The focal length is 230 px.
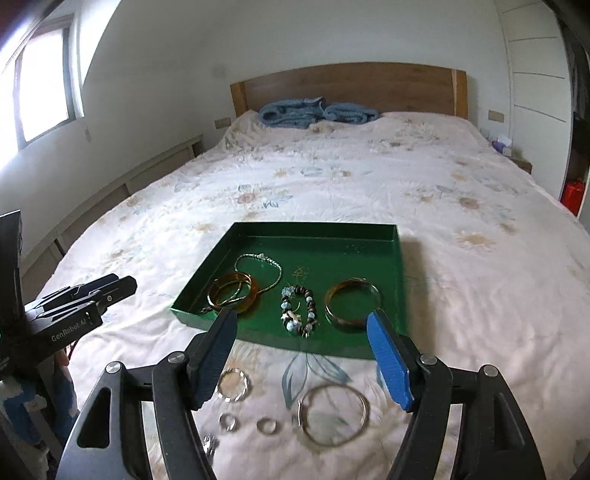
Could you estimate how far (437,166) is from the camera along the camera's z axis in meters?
0.641

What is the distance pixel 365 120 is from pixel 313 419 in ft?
4.799

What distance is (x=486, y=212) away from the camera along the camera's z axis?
1.275ft

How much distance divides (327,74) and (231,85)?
803mm

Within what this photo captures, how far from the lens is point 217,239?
0.465 meters

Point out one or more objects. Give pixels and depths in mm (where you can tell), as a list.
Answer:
- green tray (397, 257)
- wooden headboard (349, 85): 1379 mm
- floral quilt (372, 174): 631 mm
- folded blue blanket (316, 110): 1295 mm
- thin chain necklace (259, 257)
- large silver hoop (333, 413)

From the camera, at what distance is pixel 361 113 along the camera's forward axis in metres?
1.245

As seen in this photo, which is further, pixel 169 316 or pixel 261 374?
pixel 169 316

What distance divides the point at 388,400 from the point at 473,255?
274 millimetres

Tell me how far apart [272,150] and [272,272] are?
2.906 feet

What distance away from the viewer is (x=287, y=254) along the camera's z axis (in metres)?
0.392

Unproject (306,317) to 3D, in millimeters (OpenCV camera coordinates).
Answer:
(14, 97, 278)

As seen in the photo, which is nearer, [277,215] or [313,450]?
[313,450]

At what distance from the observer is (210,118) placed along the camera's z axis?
1.874 meters

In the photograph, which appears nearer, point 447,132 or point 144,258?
point 144,258

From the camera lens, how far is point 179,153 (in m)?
1.754

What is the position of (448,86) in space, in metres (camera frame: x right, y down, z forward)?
(1.101, -1.146, 1.136)

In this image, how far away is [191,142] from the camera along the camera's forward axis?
1880mm
